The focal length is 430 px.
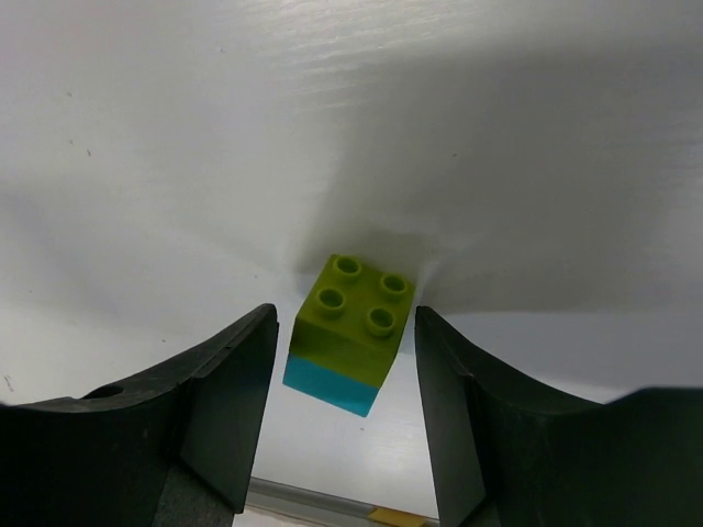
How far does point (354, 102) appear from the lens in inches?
4.46

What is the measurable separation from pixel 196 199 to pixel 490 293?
0.105m

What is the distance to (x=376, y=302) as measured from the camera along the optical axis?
5.35 inches

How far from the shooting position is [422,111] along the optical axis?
11.0 centimetres

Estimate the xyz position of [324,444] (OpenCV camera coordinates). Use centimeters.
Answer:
(-2.0, 10.1, 23.5)

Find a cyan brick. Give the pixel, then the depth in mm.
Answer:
(327, 383), 141 mm

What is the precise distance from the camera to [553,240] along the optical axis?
0.121 meters

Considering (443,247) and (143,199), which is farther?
(143,199)

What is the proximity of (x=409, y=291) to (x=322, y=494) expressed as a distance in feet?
0.670

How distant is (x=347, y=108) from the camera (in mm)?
115

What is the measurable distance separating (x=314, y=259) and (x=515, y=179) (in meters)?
0.072

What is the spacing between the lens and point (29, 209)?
183mm

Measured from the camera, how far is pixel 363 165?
12.4 cm

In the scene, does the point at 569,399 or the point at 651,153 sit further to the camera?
the point at 651,153

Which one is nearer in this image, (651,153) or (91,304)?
(651,153)

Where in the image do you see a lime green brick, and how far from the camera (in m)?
(352, 307), 0.132 m

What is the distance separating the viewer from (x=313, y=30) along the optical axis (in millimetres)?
105

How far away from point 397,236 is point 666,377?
9.9 centimetres

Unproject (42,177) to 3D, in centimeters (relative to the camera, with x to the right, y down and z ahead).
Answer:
(-12.6, -3.3, 16.8)
